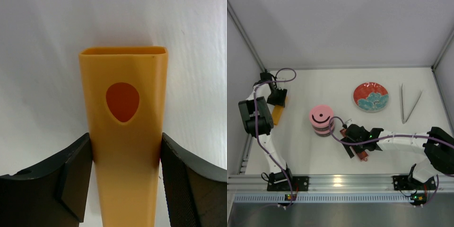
[request] How far apart are the flat bar located at (124, 156) and pixel (82, 132) in real space, point to point?
A. 49 mm
B. 85 mm
C. 254 mm
D. 147 mm
[reply] A. 49 mm
[request] The flat bar located at (124, 156) is how far from the camera?
A. 456 mm
B. 241 mm
C. 127 mm
[reply] C. 127 mm
[request] Any idea how far pixel (112, 172) is from pixel (81, 163)?
A. 32 mm
B. 20 mm
[reply] A. 32 mm
[request] Please tell me whether pixel (5, 111) or pixel (77, 213) is farther from the camera.
A. pixel (5, 111)
B. pixel (77, 213)
[reply] A. pixel (5, 111)
[request] Is pixel (172, 141) more distant from the camera than 53 mm?
A. Yes
B. No
[reply] A. Yes
